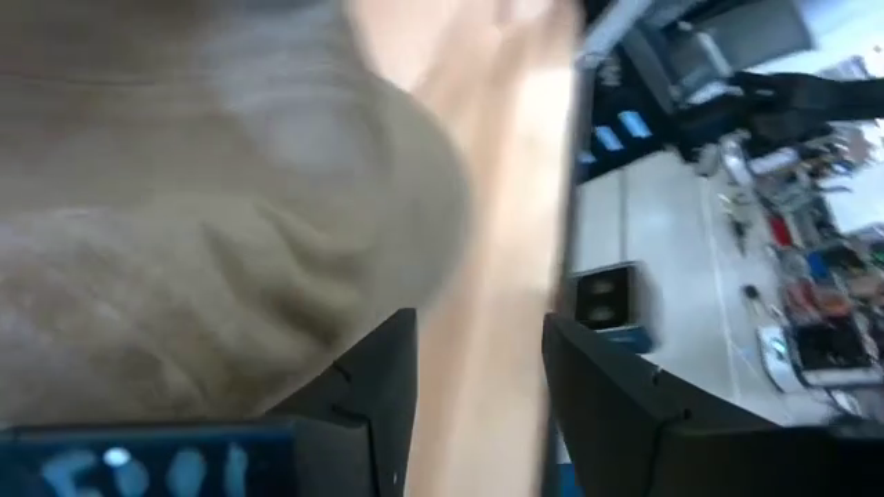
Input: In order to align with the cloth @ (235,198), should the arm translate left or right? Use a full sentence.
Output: Relative to the gripper, the cloth @ (235,198) is on the left.
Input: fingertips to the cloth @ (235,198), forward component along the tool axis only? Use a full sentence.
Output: The remaining forward travel before the fingers are even with the cloth @ (235,198) is 59 millimeters.
